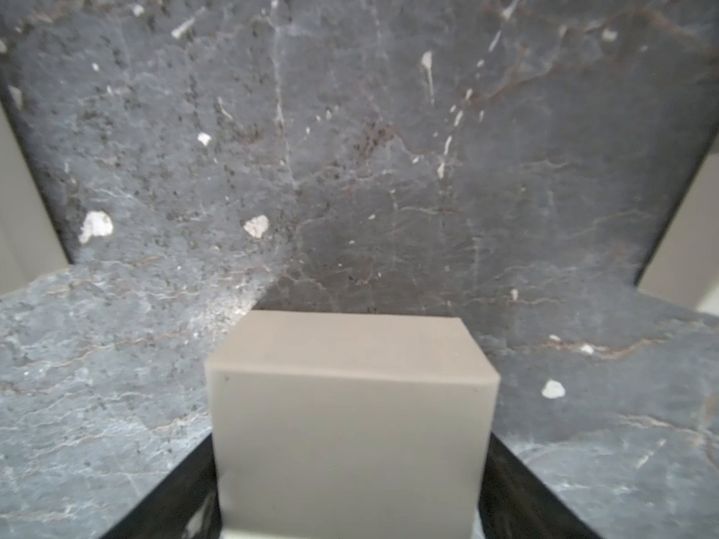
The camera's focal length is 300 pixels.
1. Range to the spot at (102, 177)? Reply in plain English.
I'd estimate 9.2 cm.
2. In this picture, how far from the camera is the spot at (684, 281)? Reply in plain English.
The spot at (684, 281) sits about 8.3 cm away.
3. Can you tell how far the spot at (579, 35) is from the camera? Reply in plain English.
8.1 cm from the camera.
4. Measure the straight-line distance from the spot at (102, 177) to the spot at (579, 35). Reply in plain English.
roughly 14.2 cm
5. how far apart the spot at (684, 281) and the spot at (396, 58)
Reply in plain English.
My estimate is 9.7 cm.
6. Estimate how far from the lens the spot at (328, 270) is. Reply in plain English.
I'd estimate 9.8 cm.
